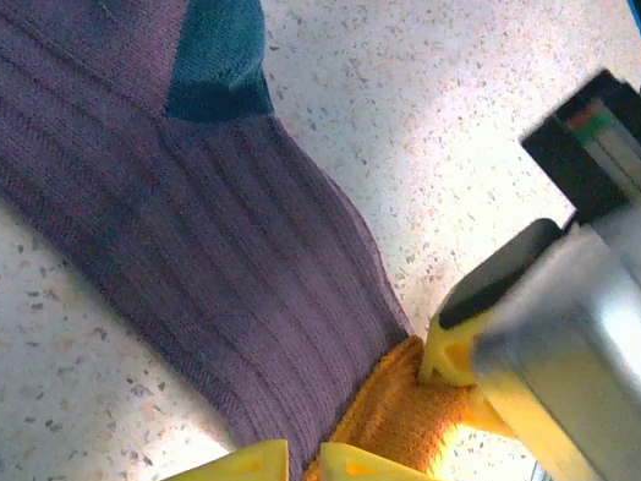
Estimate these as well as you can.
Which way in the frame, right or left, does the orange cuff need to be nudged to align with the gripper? Left.
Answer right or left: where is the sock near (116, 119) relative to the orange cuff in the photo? Left.
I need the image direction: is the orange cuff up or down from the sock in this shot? Down.
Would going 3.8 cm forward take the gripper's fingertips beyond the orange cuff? No.
